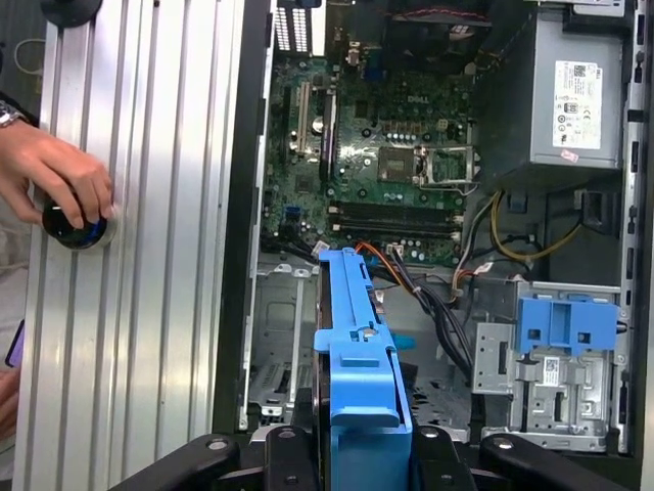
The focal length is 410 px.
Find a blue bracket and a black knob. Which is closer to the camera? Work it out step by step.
Blue bracket: pixel (577, 324), depth ≈ 33.6 cm
Black knob: pixel (78, 239), depth ≈ 47.1 cm
Comparison: 33.6 < 47.1
Closer to the camera: blue bracket
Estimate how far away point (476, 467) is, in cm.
11.3
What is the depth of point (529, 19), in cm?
37.0
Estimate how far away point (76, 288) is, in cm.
50.4
